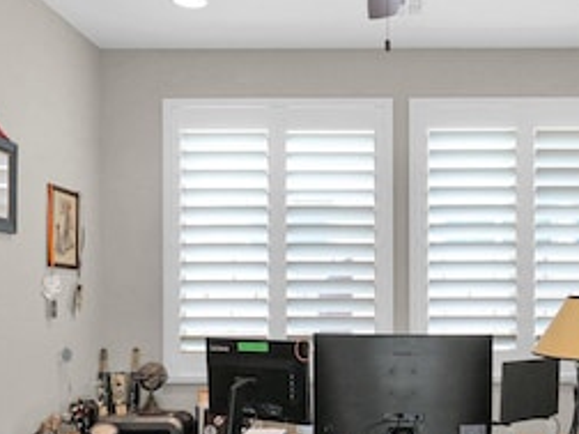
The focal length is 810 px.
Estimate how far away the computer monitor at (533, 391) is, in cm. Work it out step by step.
Endpoints: (529, 358), (529, 421)
Actual size ≈ 24.1 cm
Size in the image = 421 - 358 = 63 px
Distance = focal length · actual size / size in the image = 810 · 24.1 / 63 = 309.9 cm
